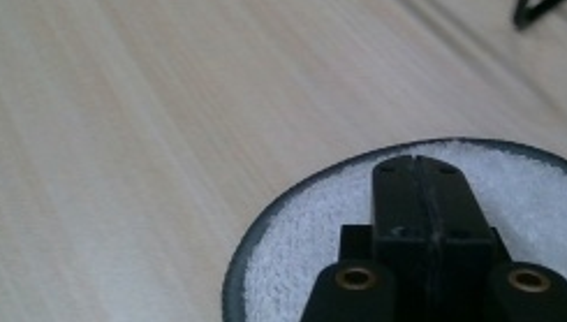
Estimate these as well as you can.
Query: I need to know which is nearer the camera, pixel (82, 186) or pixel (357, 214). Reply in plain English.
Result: Pixel (357, 214) is the nearer one.
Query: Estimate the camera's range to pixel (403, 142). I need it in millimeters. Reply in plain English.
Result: The depth is 140 millimetres.
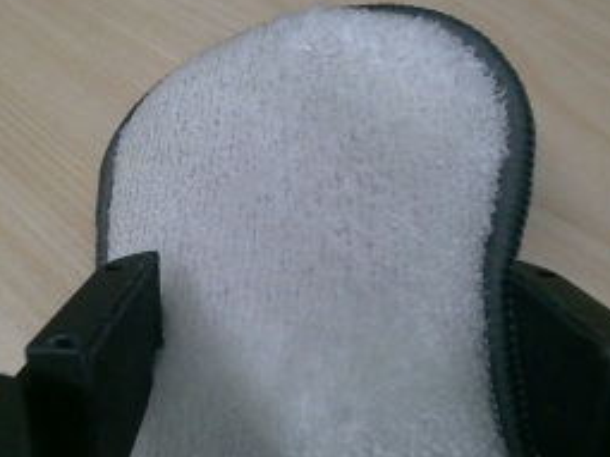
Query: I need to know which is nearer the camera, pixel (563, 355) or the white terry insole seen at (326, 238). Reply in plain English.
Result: Pixel (563, 355) is the nearer one.
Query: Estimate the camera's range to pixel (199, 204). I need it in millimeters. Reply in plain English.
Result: The depth is 102 millimetres.
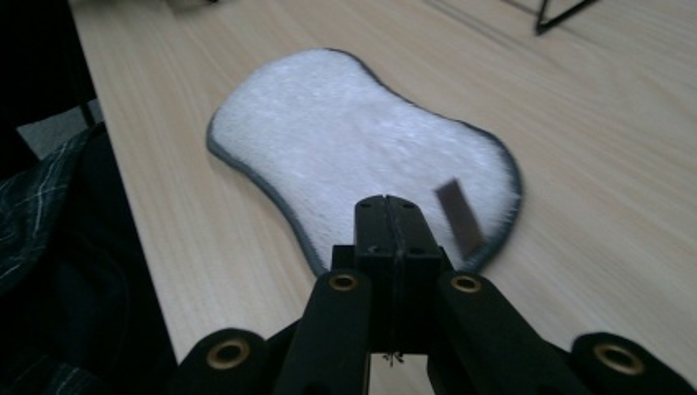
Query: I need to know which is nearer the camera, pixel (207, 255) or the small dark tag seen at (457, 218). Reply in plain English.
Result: The small dark tag seen at (457, 218) is the nearer one.
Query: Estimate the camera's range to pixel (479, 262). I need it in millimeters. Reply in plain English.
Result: The depth is 137 millimetres.
